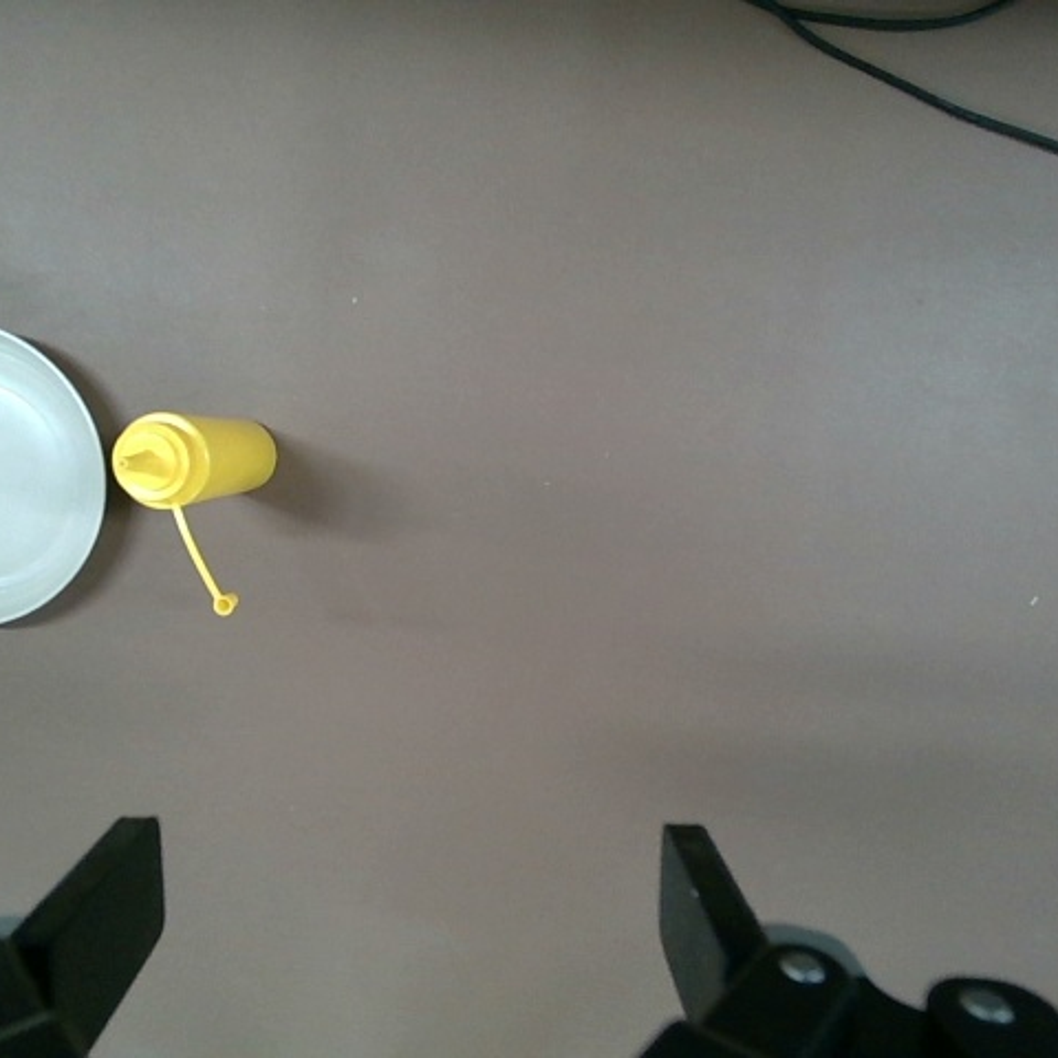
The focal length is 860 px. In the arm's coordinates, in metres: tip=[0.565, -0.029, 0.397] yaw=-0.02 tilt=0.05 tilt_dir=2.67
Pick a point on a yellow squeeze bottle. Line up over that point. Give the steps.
Yellow squeeze bottle: at (173, 461)
Going straight down, the gripper lands at: (479, 565)
Gap right in the image ≈ -0.151 m
Gap up in the image ≈ 0.071 m
Image right, in the arm's axes = (cos(yaw), sin(yaw)) = (cos(-0.02), sin(-0.02)) = (1.000, -0.020)
Image up, in the arm's axes = (-sin(yaw), cos(yaw)) = (0.020, 1.000)
Move = gap right × image right + gap up × image up = -0.151 × (1.000, -0.020) + 0.071 × (0.020, 1.000) = (-0.150, 0.074) m
Target = tip + move = (0.565, -0.029) + (-0.150, 0.074) = (0.415, 0.045) m
Distance to move = √((-0.150)² + 0.074²) = 0.167 m
Lined up before moving (within 0.02 m)? 0.167 ≥ 0.02, so no
